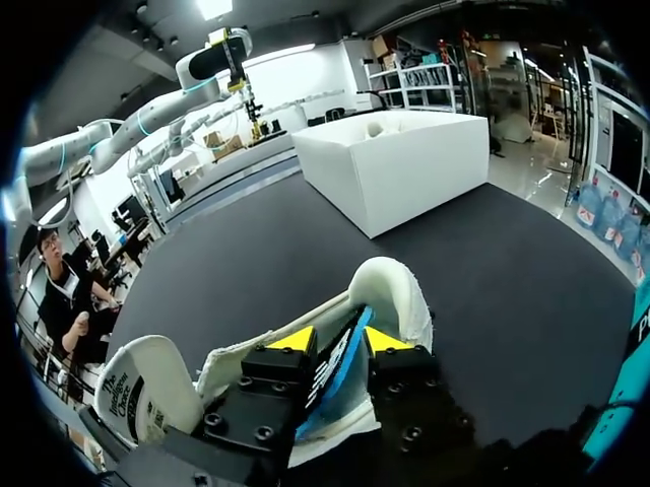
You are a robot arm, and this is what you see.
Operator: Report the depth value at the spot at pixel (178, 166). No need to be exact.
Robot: Around 324 centimetres.
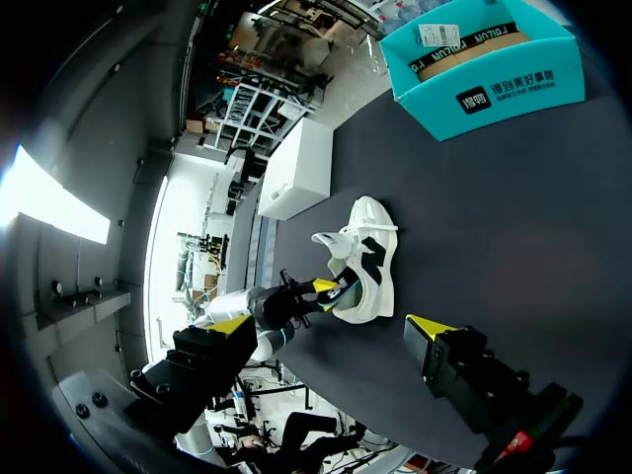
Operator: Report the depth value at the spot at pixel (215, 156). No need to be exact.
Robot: Around 410 centimetres.
